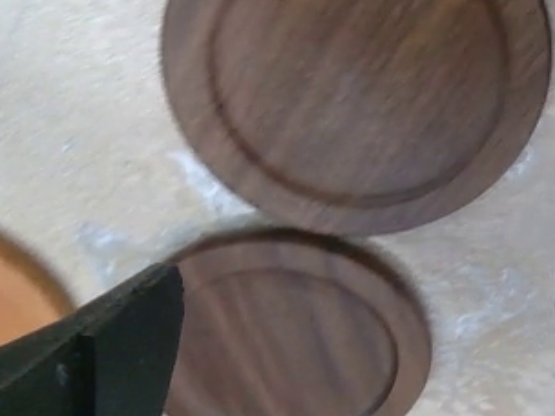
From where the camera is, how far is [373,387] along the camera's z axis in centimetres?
21.8

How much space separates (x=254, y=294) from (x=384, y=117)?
6.5cm

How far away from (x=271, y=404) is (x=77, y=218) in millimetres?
82

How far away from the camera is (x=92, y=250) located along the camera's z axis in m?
0.208

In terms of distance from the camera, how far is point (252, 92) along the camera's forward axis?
17.0 centimetres

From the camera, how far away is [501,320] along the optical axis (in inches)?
8.17

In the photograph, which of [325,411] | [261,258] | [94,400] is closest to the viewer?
[94,400]

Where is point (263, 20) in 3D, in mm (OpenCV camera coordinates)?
(-3, -41, 160)

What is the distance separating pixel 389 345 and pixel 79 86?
11.0cm

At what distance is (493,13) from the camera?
0.500 feet

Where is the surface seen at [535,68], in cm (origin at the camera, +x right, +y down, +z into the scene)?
(5.9, -3.2, 15.7)

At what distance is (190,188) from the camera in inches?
7.63

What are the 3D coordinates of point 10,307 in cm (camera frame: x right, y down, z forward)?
(-7.5, 2.8, 21.4)

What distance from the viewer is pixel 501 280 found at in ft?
0.654

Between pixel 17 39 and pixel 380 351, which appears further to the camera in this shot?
pixel 380 351

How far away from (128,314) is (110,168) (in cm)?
7.7

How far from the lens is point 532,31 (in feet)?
0.500

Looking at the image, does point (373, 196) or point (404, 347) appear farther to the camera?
point (404, 347)

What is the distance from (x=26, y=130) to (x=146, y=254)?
0.046 meters

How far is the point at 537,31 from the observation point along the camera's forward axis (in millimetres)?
152

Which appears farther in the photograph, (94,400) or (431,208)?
(431,208)

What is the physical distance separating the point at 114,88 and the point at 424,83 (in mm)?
75

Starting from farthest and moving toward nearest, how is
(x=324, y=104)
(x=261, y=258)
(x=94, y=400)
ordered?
1. (x=261, y=258)
2. (x=324, y=104)
3. (x=94, y=400)
